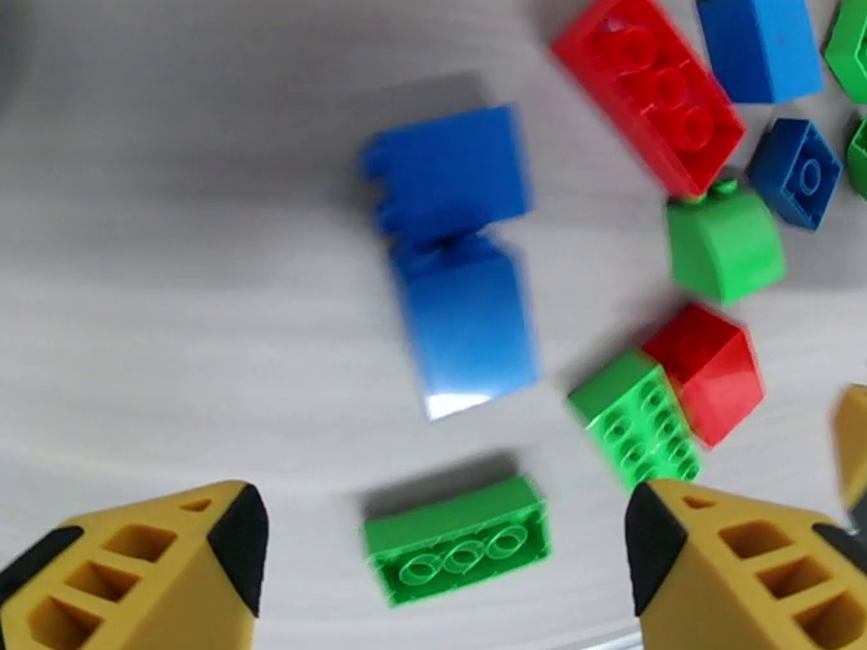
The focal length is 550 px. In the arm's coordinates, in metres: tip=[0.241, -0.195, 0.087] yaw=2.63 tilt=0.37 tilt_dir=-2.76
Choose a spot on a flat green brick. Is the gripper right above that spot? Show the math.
Flat green brick: pixel (458, 539)
Where the gripper would land: (372, 366)
Error right in the image ≈ 0.024 m
Error up in the image ≈ -0.061 m
Image right, in the arm's axes = (cos(yaw), sin(yaw)) = (cos(2.63), sin(2.63)) = (-0.872, 0.490)
Image up, in the arm's axes = (-sin(yaw), cos(yaw)) = (-0.490, -0.872)
Move = error right × image right + error up × image up = 0.024 × (-0.872, 0.490) + (-0.061) × (-0.490, -0.872) = (0.009, 0.065) m
Target = tip + move = (0.241, -0.195) + (0.009, 0.065) = (0.250, -0.130) m
Distance to move = √(0.009² + 0.065²) = 0.066 m
Lined up (within 0.02 m)? 0.066 ≥ 0.02, so no
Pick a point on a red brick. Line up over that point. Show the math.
Red brick: pixel (707, 368)
Where the gripper would land: (372, 366)
Error right in the image ≈ 0.106 m
Error up in the image ≈ -0.001 m
Image right, in the arm's axes = (cos(yaw), sin(yaw)) = (cos(2.63), sin(2.63)) = (-0.872, 0.490)
Image up, in the arm's axes = (-sin(yaw), cos(yaw)) = (-0.490, -0.872)
Move = error right × image right + error up × image up = 0.106 × (-0.872, 0.490) + (-0.001) × (-0.490, -0.872) = (-0.092, 0.053) m
Target = tip + move = (0.241, -0.195) + (-0.092, 0.053) = (0.149, -0.142) m
Distance to move = √((-0.092)² + 0.053²) = 0.106 m
Lined up before moving (within 0.02 m)? 0.106 ≥ 0.02, so no
